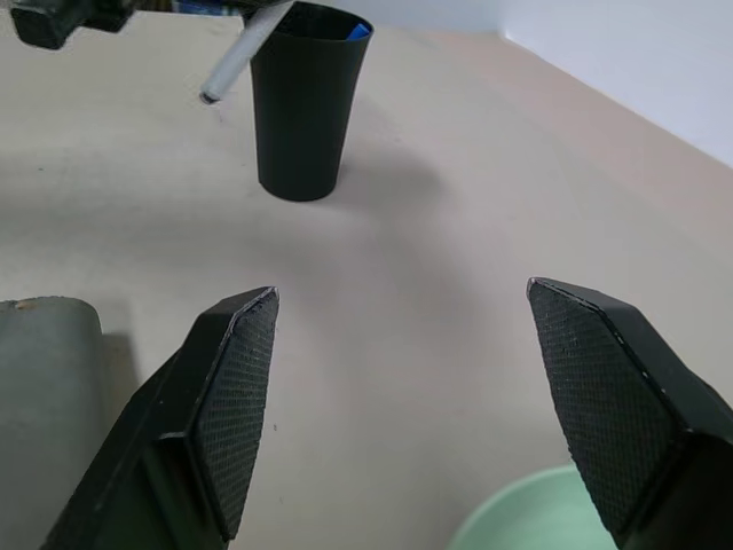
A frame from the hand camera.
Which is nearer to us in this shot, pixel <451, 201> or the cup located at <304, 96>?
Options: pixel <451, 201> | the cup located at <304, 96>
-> the cup located at <304, 96>
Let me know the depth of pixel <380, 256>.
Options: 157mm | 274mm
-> 274mm
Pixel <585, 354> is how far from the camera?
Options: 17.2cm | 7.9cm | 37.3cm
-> 7.9cm
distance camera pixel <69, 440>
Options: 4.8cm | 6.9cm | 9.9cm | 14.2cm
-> 14.2cm
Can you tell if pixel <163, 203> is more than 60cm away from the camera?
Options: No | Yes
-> No
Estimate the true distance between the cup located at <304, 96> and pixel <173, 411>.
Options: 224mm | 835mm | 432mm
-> 224mm
